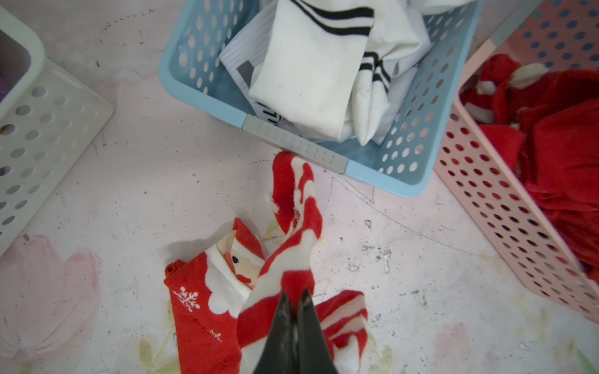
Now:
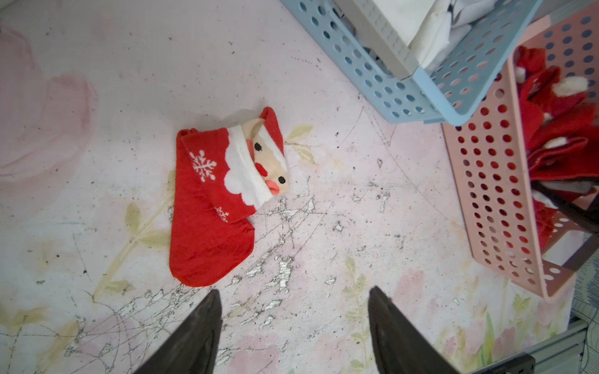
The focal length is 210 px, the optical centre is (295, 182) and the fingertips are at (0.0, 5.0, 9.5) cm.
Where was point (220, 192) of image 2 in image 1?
[207, 317]
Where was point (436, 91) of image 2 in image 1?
[378, 175]
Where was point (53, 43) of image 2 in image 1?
[64, 232]
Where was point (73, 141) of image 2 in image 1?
[89, 302]
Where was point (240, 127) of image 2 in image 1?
[215, 247]
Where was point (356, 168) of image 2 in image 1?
[344, 238]
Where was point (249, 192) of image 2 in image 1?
[237, 305]
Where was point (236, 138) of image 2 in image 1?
[214, 258]
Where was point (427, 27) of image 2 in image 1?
[356, 107]
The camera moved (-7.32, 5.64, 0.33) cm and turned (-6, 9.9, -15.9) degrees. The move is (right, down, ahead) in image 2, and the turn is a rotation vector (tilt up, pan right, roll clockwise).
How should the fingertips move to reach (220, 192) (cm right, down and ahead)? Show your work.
Same point in image 1: (207, 317)
Lens distortion: small
With the camera's turn undone = (207, 317) rotated by (6, -9.9, 15.9) degrees = (134, 265)
Parallax in x = 134 - 220 = -86 px
Pixels from centre = 134 - 295 = -161 px
Depth = (focal length * move right - pixels from centre * move ahead) / parallax = (210 * (-7.32) - (-161) * 0.33) / (-86) = (-1537.2 - (-53.13)) / (-86) = -1484.07 / (-86) = 17.3 cm
Right of the camera = (x - centre x) * depth / focal length = (220 - 295) * 17.3 / 210 = -6.2 cm
Down from the camera = (y - centre y) * depth / focal length = (192 - 182) * 17.3 / 210 = 0.8 cm
From the fingertips = (right, down, depth) - fingertips = (-6.2, 0.8, 17.3) - (0.0, 5.0, 9.5) = (-6.2, -4.2, 7.8) cm
Between the fingers? no
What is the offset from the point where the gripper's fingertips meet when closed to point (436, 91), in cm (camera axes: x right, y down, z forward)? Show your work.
Same point in image 1: (378, 175)
Lens distortion: small
With the camera's turn undone = (378, 175) rotated by (6, -9.9, 15.9) degrees = (341, 171)
Parallax in x = 341 - 436 = -95 px
Pixels from centre = 341 - 295 = 46 px
Depth = (focal length * move right - pixels from centre * move ahead) / parallax = (210 * (-7.32) - 46 * 0.33) / (-95) = (-1537.2 - 15.18) / (-95) = -1552.38 / (-95) = 16.3 cm
Right of the camera: about 11.0 cm
Down from the camera: about -6.6 cm
From the fingertips = (right, down, depth) - fingertips = (11.0, -6.6, 16.3) - (0.0, 5.0, 9.5) = (11.0, -11.6, 6.8) cm
Between the fingers? no
